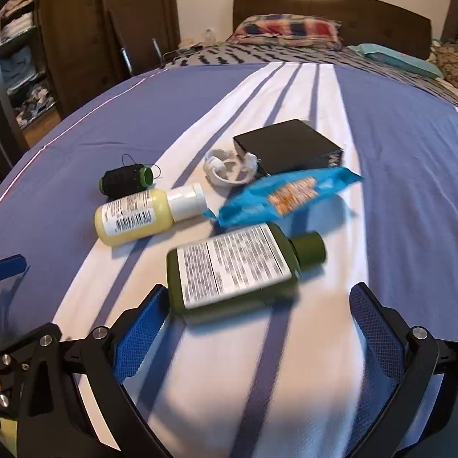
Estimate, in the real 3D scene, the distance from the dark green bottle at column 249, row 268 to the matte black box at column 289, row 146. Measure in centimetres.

about 11.4 cm

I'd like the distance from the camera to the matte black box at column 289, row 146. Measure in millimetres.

about 172 mm

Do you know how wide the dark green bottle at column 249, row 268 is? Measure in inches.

about 1.6 in

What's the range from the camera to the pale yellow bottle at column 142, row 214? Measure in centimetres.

about 13.1 cm

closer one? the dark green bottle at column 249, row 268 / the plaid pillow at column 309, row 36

the dark green bottle

